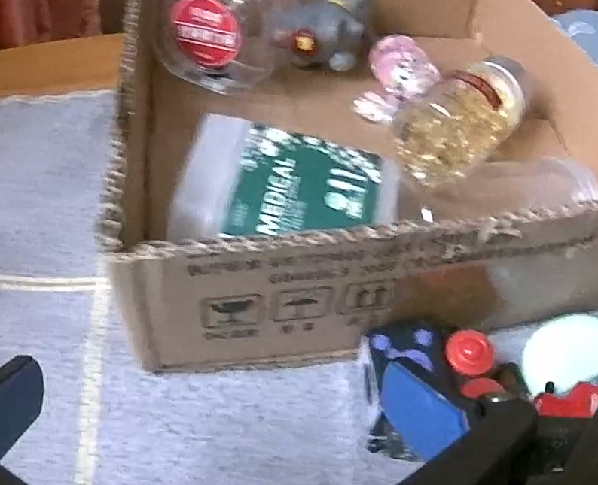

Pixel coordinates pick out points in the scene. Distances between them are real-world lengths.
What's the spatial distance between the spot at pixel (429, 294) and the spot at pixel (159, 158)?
15.4 cm.
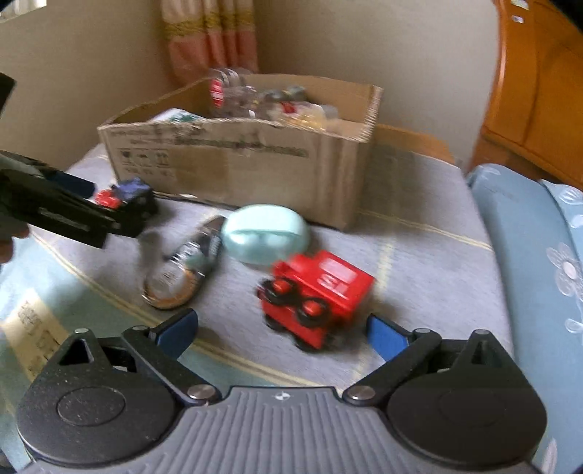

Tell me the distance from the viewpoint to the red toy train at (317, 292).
13.5 cm.
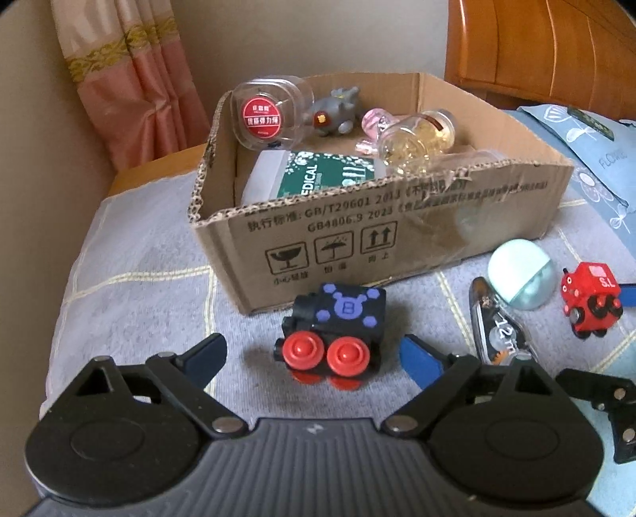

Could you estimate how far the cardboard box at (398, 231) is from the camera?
15.0 cm.
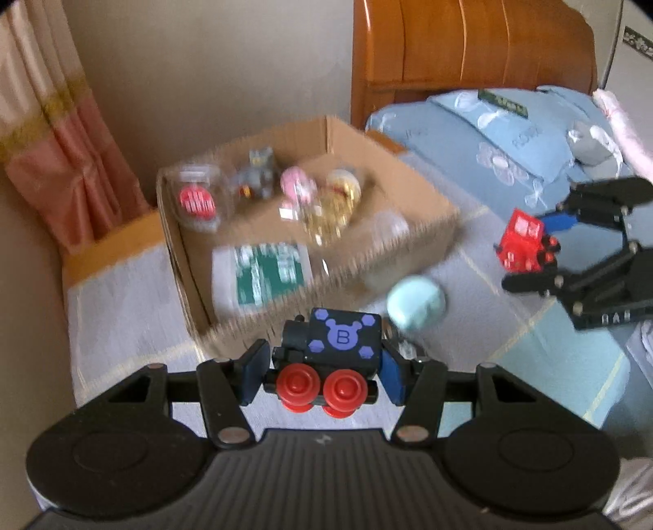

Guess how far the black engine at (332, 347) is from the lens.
13.3 cm.
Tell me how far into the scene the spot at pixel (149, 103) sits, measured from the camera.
64.2 cm.
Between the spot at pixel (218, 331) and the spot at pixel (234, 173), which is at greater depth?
The spot at pixel (234, 173).
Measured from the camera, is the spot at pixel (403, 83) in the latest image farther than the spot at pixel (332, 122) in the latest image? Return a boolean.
True
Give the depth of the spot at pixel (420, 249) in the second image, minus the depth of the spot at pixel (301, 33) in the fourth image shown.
-48.4 cm.
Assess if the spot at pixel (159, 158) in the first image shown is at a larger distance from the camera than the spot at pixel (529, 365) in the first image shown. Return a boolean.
True
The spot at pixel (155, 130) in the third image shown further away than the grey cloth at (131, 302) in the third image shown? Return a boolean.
True
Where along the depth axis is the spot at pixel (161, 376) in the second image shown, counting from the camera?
6.1 cm.
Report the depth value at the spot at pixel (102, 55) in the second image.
41.5 cm.
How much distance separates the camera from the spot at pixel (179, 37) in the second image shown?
50.8 cm.
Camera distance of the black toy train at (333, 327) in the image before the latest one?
14.0 cm.
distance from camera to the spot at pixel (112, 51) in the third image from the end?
43.1 cm.
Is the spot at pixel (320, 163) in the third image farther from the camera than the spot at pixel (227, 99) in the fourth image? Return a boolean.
False
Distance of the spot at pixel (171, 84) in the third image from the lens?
48.3 cm.
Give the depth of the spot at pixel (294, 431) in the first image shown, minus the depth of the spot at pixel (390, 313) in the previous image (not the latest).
3.7 cm.
